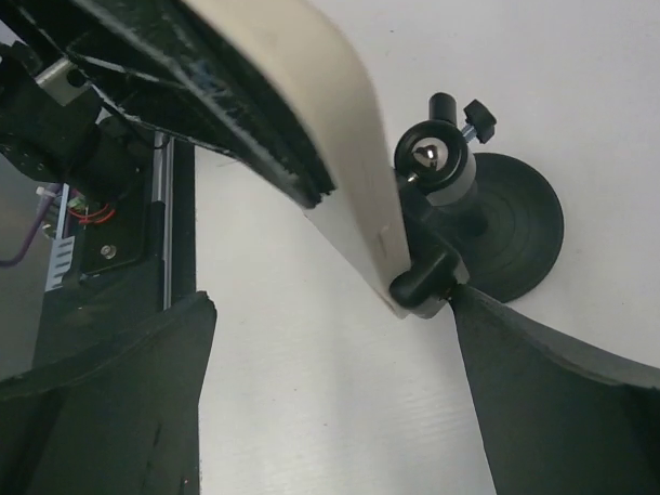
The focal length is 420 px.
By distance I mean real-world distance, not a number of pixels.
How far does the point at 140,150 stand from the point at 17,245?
0.578 feet

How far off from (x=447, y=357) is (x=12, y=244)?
0.475 meters

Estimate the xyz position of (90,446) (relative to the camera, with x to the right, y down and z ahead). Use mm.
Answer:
(-43, 36, 75)

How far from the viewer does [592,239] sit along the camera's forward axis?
29.8 centimetres

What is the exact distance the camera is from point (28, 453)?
0.200 feet

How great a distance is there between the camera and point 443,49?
1.332 feet

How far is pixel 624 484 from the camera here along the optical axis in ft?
0.211

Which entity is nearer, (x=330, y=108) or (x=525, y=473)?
(x=330, y=108)

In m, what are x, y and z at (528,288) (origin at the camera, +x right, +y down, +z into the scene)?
(0.138, 0.029, 0.289)

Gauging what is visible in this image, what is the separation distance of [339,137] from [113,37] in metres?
0.080

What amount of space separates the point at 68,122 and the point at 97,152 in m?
0.048

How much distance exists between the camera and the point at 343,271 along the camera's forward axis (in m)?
0.343

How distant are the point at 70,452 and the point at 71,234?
1.441 feet

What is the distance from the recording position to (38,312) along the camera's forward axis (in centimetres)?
41.4

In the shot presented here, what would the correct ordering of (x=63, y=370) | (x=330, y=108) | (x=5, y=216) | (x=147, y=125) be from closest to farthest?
(x=330, y=108), (x=63, y=370), (x=147, y=125), (x=5, y=216)

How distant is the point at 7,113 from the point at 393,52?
0.332 meters

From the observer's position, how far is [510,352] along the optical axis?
100 mm

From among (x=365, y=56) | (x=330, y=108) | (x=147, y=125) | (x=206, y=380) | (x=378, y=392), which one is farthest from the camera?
(x=365, y=56)

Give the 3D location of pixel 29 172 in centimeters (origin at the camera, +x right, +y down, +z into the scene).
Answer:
(-25.6, -6.4, 36.2)

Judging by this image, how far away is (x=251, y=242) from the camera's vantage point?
379 millimetres

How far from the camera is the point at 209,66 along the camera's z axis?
0.280 feet

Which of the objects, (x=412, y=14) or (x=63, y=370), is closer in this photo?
(x=63, y=370)

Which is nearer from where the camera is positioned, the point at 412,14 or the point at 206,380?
the point at 206,380
